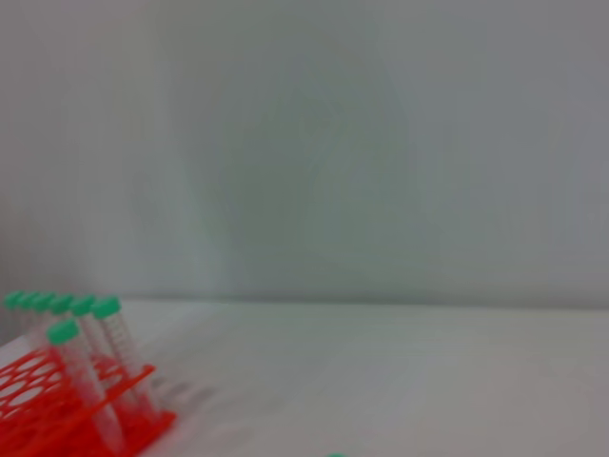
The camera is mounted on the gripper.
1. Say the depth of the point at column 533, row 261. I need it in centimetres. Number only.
50.5
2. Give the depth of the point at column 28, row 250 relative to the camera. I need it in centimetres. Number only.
96.0
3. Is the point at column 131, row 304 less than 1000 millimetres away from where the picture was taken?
yes
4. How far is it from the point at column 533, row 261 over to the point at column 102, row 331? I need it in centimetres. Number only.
36.1
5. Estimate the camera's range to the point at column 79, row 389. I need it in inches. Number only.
16.7
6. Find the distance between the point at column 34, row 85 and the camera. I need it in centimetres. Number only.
77.3
